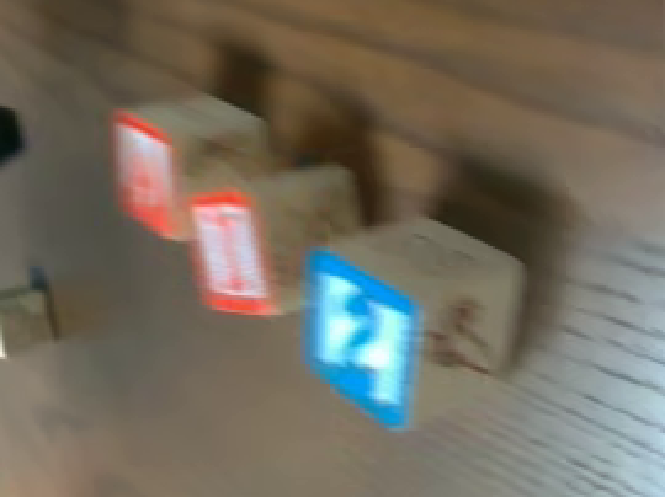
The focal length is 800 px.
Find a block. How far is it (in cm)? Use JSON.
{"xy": [415, 289], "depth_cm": 14.4}
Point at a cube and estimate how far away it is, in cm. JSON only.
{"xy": [262, 217], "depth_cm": 17.8}
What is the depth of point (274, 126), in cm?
21.3
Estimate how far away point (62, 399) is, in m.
0.450
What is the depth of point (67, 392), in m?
0.442
